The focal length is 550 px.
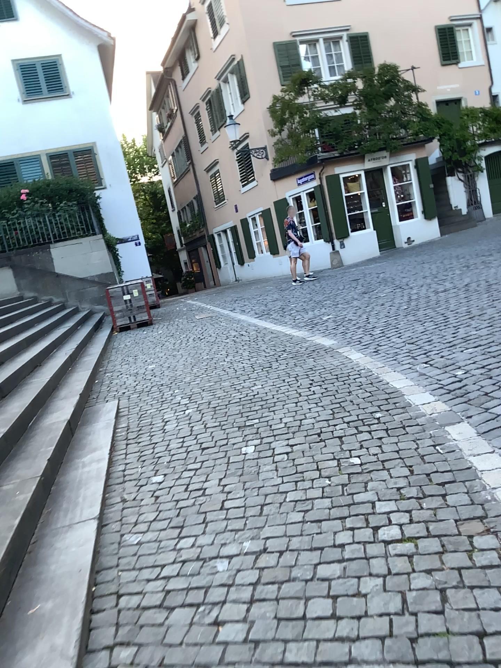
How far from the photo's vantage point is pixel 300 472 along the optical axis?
9.90 ft

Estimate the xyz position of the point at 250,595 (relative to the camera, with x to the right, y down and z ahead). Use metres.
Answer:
(0.00, 0.99, 2.04)

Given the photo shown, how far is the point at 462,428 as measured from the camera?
3174mm

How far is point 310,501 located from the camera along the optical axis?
267 cm

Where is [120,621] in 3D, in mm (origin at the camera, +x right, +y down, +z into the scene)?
(-478, 1089, 2051)

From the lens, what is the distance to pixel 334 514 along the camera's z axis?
250 cm

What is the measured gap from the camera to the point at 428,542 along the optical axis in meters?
2.15

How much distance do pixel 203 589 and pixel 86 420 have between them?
2833 millimetres

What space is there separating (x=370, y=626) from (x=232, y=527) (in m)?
0.91

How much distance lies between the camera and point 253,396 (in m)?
4.63

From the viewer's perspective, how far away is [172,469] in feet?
11.1

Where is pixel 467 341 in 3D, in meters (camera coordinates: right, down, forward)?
(1.89, 0.13, 4.82)

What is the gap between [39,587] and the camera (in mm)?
2279

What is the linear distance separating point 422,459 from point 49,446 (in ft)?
8.19

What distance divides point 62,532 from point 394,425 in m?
1.98

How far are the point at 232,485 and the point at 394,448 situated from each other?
0.92 meters

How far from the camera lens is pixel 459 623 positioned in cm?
171
